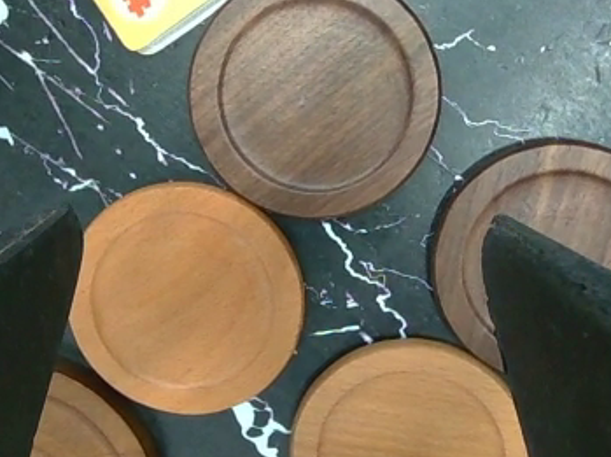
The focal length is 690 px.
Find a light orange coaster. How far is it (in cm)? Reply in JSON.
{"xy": [189, 293], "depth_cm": 25.6}
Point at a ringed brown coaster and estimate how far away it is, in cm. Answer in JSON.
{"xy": [316, 84], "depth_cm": 24.3}
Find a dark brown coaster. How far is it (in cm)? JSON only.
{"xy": [580, 193], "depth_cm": 24.1}
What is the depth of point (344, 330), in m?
0.260
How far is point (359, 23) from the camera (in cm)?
24.0
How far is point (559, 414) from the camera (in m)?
0.105
